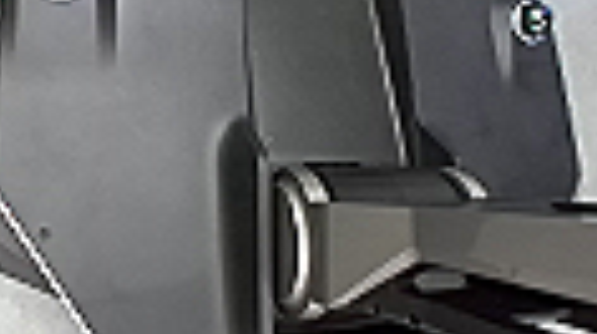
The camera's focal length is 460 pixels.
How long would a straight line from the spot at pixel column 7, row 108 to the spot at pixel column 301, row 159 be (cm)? 28cm
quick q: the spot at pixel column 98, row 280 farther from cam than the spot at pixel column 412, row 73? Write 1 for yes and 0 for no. 0
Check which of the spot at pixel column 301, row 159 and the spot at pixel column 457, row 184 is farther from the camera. the spot at pixel column 301, row 159
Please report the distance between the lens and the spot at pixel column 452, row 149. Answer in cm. 53cm
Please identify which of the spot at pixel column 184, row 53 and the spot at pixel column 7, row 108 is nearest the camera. the spot at pixel column 7, row 108
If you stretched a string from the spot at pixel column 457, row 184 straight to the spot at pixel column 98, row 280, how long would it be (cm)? 32cm
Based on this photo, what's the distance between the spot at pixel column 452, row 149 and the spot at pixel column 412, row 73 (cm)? 10cm
